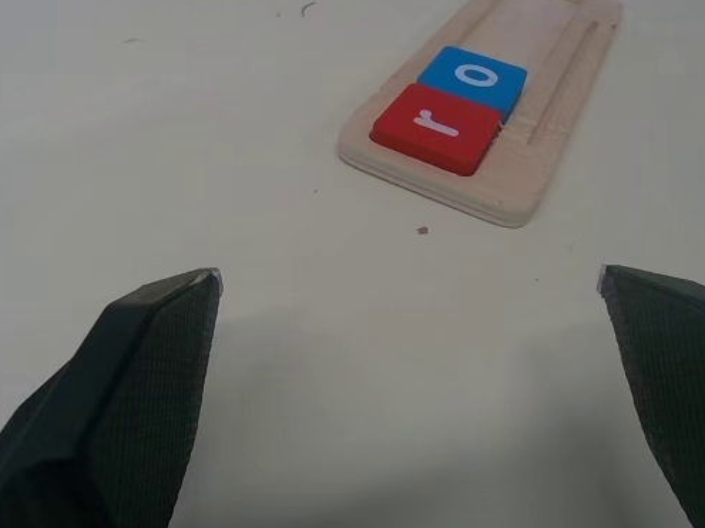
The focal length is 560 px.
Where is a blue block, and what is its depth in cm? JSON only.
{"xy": [476, 77], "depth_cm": 18.5}
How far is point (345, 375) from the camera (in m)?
0.12
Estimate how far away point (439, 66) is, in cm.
18.7
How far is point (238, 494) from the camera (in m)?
0.10
